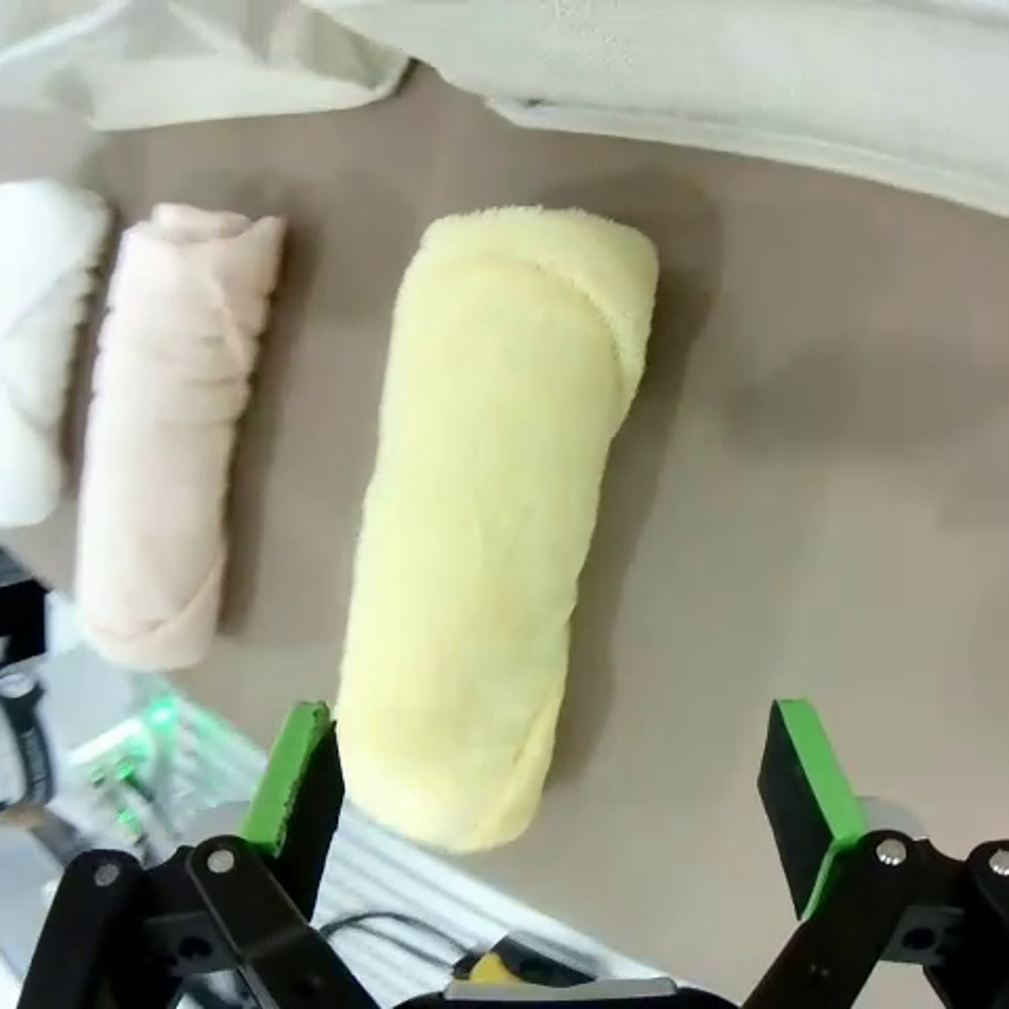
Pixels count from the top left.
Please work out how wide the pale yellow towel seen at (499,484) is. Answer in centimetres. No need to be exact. 7
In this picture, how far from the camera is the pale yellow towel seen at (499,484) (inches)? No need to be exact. 8
